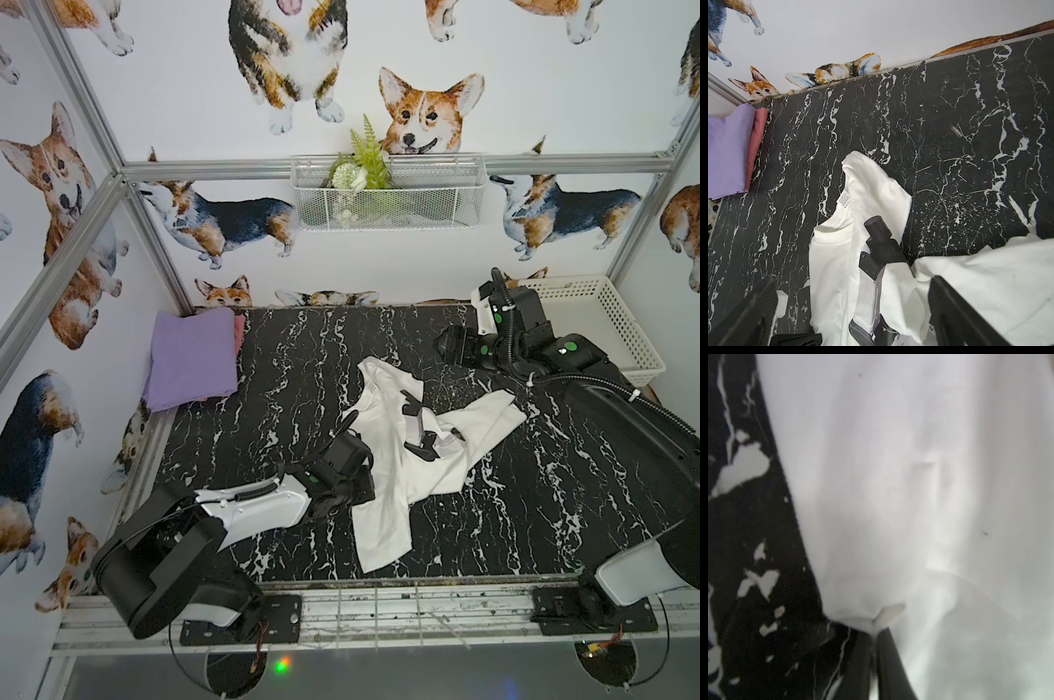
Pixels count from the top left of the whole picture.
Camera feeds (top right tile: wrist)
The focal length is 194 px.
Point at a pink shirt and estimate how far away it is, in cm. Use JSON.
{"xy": [756, 140], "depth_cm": 57.5}
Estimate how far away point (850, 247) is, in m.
0.363
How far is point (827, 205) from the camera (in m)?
0.430
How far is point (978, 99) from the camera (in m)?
0.344
